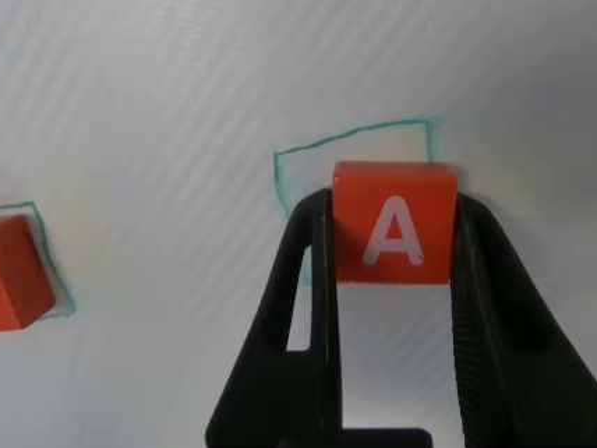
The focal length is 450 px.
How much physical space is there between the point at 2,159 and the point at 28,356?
6.3cm

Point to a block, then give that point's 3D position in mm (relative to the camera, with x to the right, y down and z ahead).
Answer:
[394,222], at (23, 0, 107)

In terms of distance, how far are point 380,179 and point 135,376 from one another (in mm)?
103

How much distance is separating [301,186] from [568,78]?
74 mm

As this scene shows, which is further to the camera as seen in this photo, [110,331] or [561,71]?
[110,331]

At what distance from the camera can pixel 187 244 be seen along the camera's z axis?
13.3 centimetres

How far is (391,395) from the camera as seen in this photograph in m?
0.142

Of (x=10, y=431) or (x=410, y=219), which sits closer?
(x=410, y=219)

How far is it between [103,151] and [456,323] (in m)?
0.101

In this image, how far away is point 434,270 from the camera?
10.9 centimetres

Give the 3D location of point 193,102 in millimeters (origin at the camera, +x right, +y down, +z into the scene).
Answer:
(-27, -31, 120)

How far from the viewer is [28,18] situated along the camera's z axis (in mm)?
118

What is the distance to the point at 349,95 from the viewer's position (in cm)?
11.4

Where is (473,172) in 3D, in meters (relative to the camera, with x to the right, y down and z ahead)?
(0.047, -0.014, 0.116)

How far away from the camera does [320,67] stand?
113 mm

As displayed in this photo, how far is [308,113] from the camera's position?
11.7cm

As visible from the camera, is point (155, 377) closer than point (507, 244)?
No

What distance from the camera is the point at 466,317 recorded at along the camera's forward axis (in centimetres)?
8.9
